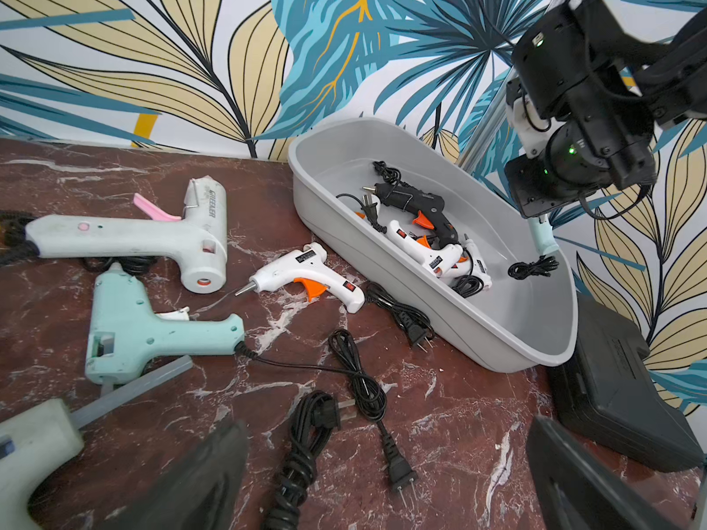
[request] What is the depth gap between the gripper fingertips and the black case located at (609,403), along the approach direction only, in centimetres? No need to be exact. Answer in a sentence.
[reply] Moving straight along its axis, the tool tip reaches the level of the black case located at (609,403) after 20cm.
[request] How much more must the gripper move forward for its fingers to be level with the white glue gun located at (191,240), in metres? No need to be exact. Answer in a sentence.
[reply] Looking down the gripper's axis, the fingertips are behind the white glue gun located at (191,240) by 0.22m.
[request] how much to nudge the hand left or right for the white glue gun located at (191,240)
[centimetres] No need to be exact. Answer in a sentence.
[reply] In the left-right direction, the white glue gun located at (191,240) is displaced from the claw by 20cm left.
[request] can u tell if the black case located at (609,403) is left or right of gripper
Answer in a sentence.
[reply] With respect to the fingers, the black case located at (609,403) is located on the right.
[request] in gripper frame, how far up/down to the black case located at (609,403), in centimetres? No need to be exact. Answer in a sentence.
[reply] For the arm to point straight at the black case located at (609,403), its up/down shift in the gripper's own frame is 23cm down.
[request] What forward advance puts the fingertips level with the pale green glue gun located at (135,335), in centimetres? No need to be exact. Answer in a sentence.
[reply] The remaining forward travel before the fingers are even with the pale green glue gun located at (135,335) is 13cm.
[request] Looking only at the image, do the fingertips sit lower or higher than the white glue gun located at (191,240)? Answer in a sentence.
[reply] The fingertips are lower in the image.
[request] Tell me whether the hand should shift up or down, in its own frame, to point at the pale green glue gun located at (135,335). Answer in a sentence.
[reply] To aim directly at the pale green glue gun located at (135,335), the end effector must shift, in its own frame, down.
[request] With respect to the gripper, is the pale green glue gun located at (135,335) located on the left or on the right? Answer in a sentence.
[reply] With respect to the fingers, the pale green glue gun located at (135,335) is located on the left.
